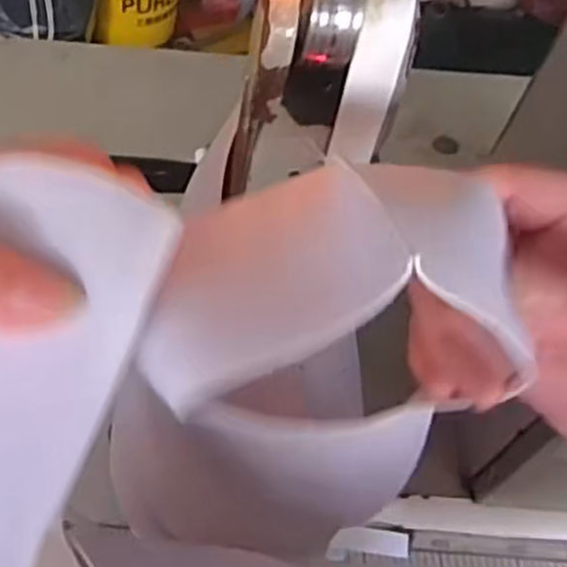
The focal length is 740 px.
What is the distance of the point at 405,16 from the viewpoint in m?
0.248

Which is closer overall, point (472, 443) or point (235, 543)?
point (235, 543)

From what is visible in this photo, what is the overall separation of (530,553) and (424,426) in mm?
261

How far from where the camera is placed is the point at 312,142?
27.8 centimetres

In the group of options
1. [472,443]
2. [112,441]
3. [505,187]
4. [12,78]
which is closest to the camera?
[505,187]

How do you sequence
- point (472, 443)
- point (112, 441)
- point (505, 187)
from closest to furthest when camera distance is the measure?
point (505, 187)
point (112, 441)
point (472, 443)

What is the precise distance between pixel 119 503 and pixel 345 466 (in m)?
0.090

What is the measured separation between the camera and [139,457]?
27.8 centimetres

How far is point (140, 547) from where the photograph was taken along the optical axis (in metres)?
0.276

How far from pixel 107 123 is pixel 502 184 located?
60.1 centimetres

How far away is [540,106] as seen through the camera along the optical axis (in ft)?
1.438

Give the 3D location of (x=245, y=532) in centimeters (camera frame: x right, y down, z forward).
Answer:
(-1.6, 9.8, 29.2)

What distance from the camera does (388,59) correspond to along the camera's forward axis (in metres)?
0.254

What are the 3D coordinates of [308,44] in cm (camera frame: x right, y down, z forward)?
(0.7, -7.8, 24.6)

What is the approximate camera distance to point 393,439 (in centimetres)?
29.8

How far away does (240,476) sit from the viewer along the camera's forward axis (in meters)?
0.291

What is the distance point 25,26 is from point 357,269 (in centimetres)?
161.0

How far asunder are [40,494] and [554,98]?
1.143ft

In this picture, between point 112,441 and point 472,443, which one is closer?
point 112,441

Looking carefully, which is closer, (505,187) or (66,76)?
(505,187)

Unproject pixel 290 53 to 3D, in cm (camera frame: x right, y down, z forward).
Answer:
(0.1, -7.6, 24.9)

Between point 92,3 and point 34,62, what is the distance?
0.963 m

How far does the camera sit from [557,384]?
0.927ft
